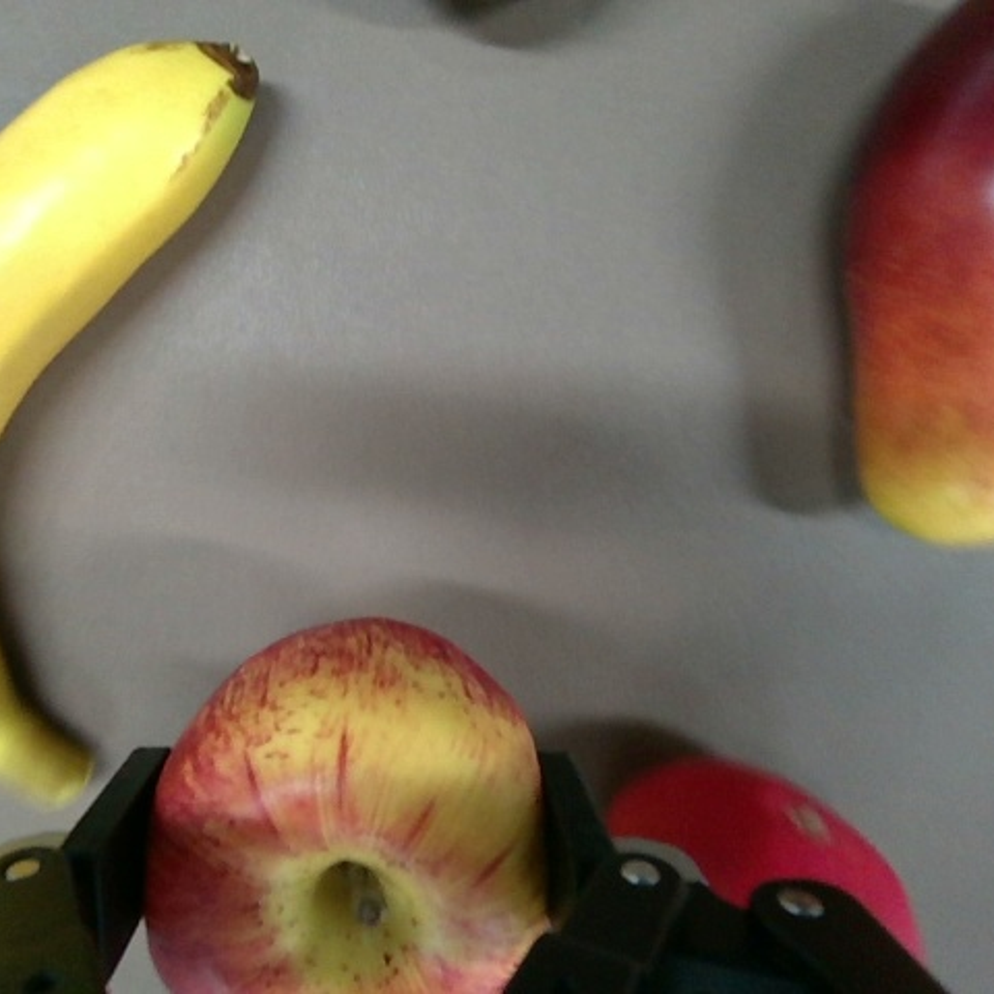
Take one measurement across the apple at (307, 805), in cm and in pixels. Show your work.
True size: about 6.5 cm
Edges: (156, 805), (541, 805)
Size in the image = 541 - 156 = 385 px
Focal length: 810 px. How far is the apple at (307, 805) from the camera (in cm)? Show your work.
Distance from the camera = focal length * true size / size in the image = 810 * 6.5 / 385 = 13.7 cm
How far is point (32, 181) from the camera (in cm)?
16.2
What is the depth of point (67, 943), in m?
0.09
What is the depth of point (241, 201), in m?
0.20
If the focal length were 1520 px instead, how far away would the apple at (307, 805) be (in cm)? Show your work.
Distance from the camera = focal length * true size / size in the image = 1520 * 6.5 / 385 = 25.7 cm
